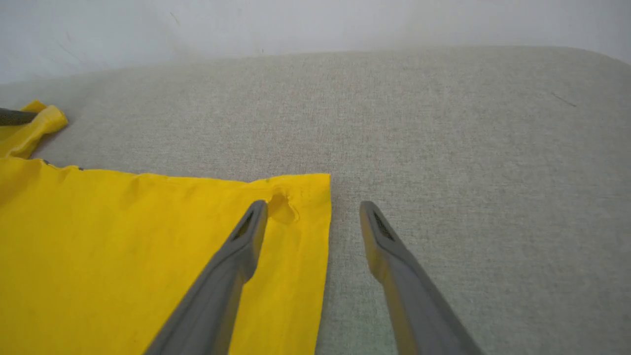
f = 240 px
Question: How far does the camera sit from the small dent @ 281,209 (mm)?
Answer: 156 mm

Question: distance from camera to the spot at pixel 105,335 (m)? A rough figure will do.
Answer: 0.13 m

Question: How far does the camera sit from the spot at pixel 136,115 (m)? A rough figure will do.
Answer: 0.24 m

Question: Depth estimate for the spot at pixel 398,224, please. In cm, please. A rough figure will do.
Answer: 15 cm

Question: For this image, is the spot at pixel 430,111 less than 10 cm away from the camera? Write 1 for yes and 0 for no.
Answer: 0

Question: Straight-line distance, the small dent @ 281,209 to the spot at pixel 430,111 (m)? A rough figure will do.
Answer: 0.14 m

